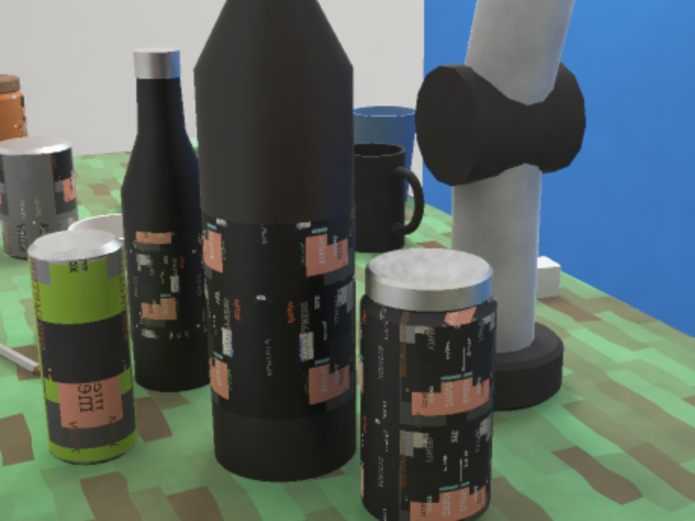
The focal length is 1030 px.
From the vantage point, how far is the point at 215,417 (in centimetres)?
61.2

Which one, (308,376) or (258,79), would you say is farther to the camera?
(308,376)

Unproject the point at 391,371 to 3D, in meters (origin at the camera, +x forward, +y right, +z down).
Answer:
(0.514, 0.022, 0.056)

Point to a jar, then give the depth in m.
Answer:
(427, 389), 0.511 m

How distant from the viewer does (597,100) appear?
1.255m

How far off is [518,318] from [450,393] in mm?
184

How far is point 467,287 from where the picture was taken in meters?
0.502

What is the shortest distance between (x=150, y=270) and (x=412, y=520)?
0.861 ft

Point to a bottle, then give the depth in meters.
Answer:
(164, 233), 0.683 meters

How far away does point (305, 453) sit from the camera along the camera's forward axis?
0.595m

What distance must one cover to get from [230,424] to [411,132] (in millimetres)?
650

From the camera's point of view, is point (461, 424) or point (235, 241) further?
point (235, 241)

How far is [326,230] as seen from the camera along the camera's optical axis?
56.2 centimetres

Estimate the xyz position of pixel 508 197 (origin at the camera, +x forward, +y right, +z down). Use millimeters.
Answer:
(655, 103, -40)

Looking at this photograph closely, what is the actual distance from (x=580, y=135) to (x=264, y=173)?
0.748 feet

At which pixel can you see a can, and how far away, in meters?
(84,344), 0.594 meters

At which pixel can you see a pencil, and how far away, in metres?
[2, 350], 0.777 metres

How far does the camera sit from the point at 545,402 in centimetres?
69.4

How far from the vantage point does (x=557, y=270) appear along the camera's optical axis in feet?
2.915

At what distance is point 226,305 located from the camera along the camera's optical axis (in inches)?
22.66
